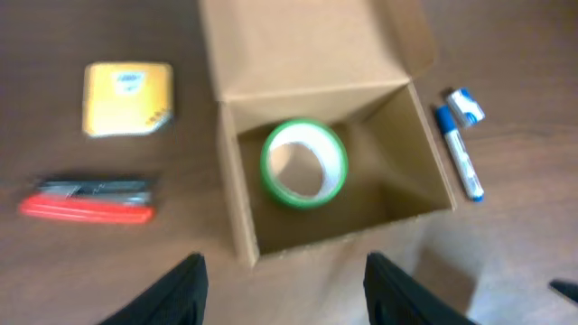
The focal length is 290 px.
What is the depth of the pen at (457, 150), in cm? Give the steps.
True size ≈ 13.9 cm
Edge pixels: (439, 107), (479, 201)
Size in pixels = sqrt((479 - 439)^2 + (201 - 107)^2) = 102 px
Depth = focal length * true size / size in pixels = 290 * 13.9 / 102 = 39.5 cm
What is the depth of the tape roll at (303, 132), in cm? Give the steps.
True size ≈ 9.2 cm
Edge pixels: (303, 119), (303, 208)
Size in pixels = 208 - 119 = 89 px
Depth = focal length * true size / size in pixels = 290 * 9.2 / 89 = 30.0 cm
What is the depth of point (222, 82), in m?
0.24
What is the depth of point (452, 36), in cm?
47.6
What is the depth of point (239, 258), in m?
0.30
